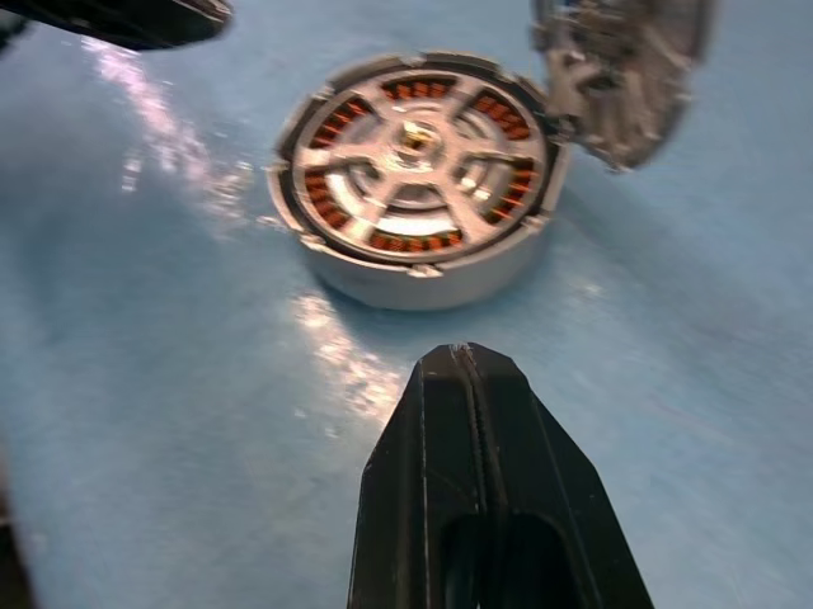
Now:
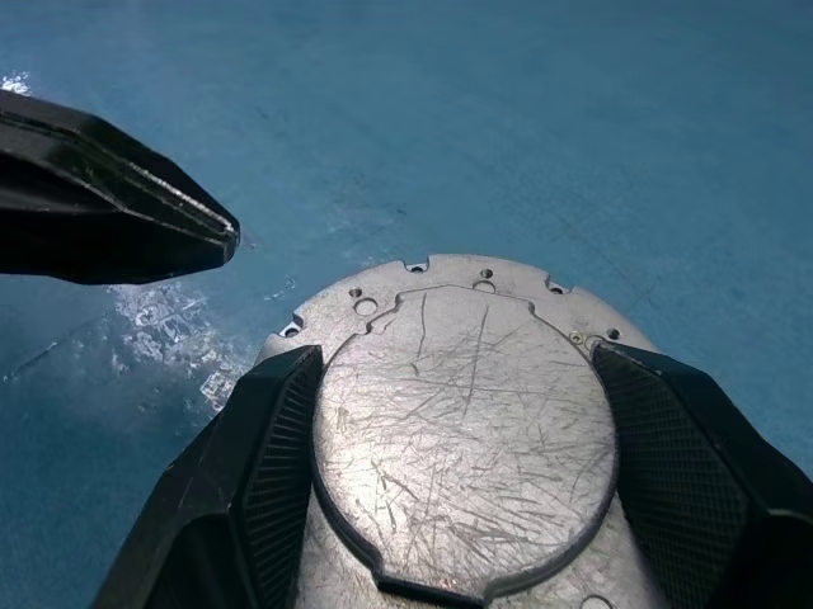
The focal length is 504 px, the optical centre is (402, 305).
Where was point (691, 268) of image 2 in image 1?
hidden
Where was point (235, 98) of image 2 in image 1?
out of view
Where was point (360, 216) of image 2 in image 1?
[346, 38]
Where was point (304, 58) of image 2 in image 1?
out of view
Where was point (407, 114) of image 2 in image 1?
out of view
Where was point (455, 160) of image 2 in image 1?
out of view
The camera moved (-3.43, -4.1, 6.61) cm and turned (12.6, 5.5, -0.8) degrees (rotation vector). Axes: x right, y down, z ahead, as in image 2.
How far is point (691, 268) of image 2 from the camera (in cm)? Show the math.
Same point in image 1: hidden, so can't triangulate
Estimated depth ~ 19.2 cm
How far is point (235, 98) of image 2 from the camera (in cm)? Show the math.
Same point in image 1: out of view, so can't triangulate
Estimated depth ~ 25.3 cm
